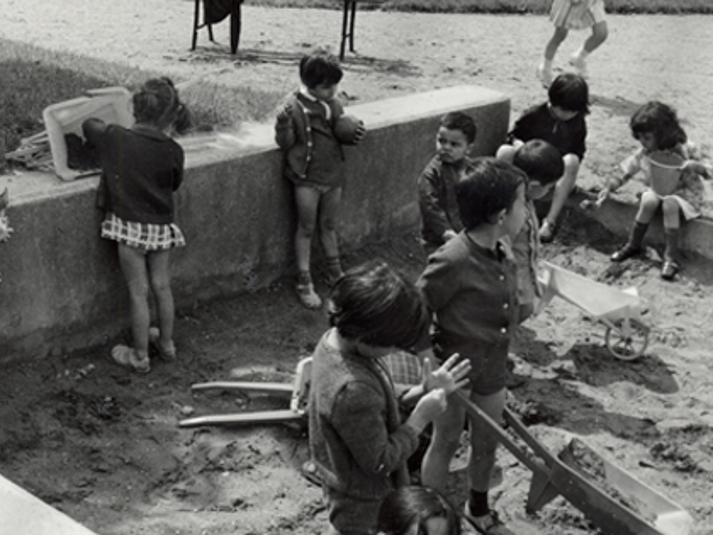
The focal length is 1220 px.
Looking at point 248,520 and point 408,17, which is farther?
point 408,17

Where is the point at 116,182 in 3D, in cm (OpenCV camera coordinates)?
(-112, -40, 568)

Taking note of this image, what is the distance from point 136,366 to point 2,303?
733 millimetres

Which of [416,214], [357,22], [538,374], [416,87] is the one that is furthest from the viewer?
[357,22]

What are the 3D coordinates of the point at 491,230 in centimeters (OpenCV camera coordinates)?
(50, -14, 452)

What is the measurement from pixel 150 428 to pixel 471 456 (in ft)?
4.93

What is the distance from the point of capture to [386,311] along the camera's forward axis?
3.47 meters

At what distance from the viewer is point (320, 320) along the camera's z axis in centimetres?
673

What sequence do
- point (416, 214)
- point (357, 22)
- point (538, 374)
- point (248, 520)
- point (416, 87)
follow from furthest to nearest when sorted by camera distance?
point (357, 22)
point (416, 87)
point (416, 214)
point (538, 374)
point (248, 520)

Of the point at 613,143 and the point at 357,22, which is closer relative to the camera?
the point at 613,143

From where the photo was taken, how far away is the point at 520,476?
5.27 meters

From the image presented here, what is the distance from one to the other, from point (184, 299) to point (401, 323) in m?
3.18

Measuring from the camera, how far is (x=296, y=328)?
6.59 metres

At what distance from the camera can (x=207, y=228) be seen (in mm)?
6490

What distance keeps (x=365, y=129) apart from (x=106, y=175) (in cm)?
191

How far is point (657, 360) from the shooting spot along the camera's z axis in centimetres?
652

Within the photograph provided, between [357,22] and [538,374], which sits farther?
[357,22]

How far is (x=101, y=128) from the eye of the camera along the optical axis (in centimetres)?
575

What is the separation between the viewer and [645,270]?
763 cm

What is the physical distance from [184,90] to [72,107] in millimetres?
1966

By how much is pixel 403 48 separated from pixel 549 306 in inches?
190

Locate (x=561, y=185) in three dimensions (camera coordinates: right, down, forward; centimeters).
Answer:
(132, -53, 785)

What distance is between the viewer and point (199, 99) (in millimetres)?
7636
